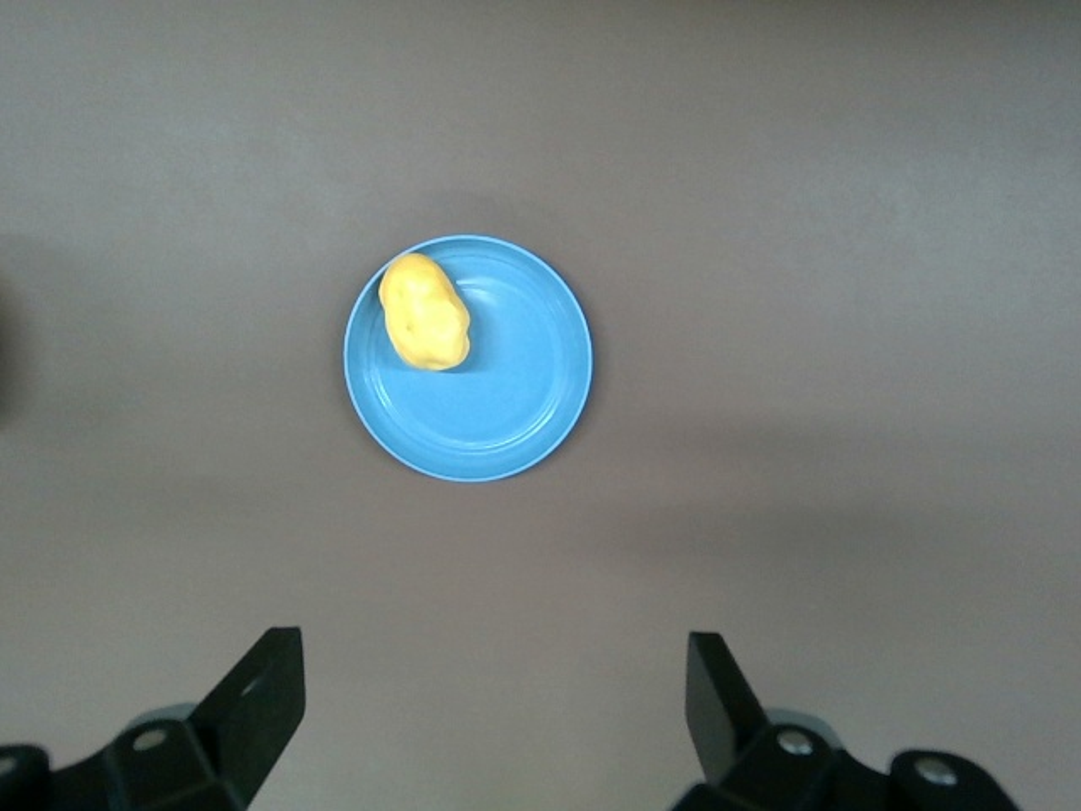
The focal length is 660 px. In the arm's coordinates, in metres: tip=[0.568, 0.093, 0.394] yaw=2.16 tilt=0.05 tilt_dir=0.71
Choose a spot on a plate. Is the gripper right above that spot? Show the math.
Plate: at (507, 406)
Going straight down, the gripper lands at: (524, 404)
Offset right in the image ~ -0.014 m
Offset up in the image ~ -0.001 m
Image right, in the arm's axes = (cos(yaw), sin(yaw)) = (cos(2.16), sin(2.16)) = (-0.556, 0.831)
Image up, in the arm's axes = (-sin(yaw), cos(yaw)) = (-0.831, -0.556)
Move = offset right * image right + offset up * image up = -0.014 * (-0.556, 0.831) + (-0.001) * (-0.831, -0.556) = (0.009, -0.011) m
New position = tip + move = (0.568, 0.093) + (0.009, -0.011) = (0.577, 0.082) m
Length of the move = sqrt(0.009**2 + (-0.011)**2) = 0.014 m
Lined up (within 0.02 m)? 0.014 < 0.02, so yes
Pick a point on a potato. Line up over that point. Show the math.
Potato: at (424, 313)
Going straight down, the gripper lands at: (524, 404)
Offset right in the image ~ -0.071 m
Offset up in the image ~ 0.077 m
Image right, in the arm's axes = (cos(yaw), sin(yaw)) = (cos(2.16), sin(2.16)) = (-0.556, 0.831)
Image up, in the arm's axes = (-sin(yaw), cos(yaw)) = (-0.831, -0.556)
Move = offset right * image right + offset up * image up = -0.071 * (-0.556, 0.831) + 0.077 * (-0.831, -0.556) = (-0.025, -0.102) m
New position = tip + move = (0.568, 0.093) + (-0.025, -0.102) = (0.543, -0.009) m
Length of the move = sqrt((-0.025)**2 + (-0.102)**2) = 0.105 m
Already lined up (within 0.02 m)? 0.105 >= 0.02, so no
